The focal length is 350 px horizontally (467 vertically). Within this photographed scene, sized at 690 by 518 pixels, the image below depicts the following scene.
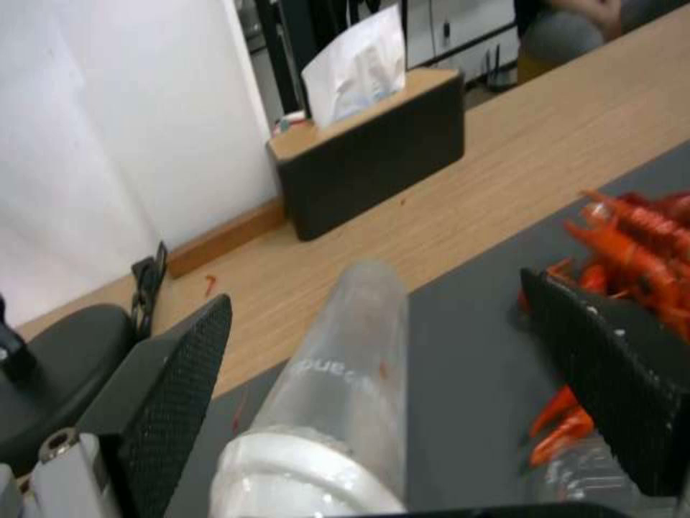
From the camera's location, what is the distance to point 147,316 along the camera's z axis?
44.9 centimetres

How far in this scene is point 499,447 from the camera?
0.226m

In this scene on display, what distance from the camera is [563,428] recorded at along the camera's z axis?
21.8 cm

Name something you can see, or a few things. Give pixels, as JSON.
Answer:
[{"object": "white lid", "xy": [295, 471]}]

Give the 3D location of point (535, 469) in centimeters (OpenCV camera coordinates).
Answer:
(11.7, 9.4, 21.1)

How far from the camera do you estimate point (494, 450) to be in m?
0.226

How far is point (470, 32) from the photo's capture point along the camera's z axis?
93.98 inches

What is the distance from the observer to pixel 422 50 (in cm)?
230.3

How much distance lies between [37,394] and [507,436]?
0.437 m

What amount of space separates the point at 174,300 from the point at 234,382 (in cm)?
19.5

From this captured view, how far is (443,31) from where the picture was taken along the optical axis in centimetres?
231.3

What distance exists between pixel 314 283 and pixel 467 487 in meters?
0.244

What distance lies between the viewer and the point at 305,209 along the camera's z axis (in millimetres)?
459

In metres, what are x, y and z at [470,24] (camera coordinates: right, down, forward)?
(0.867, -1.217, 2.372)

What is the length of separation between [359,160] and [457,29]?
230.1 centimetres
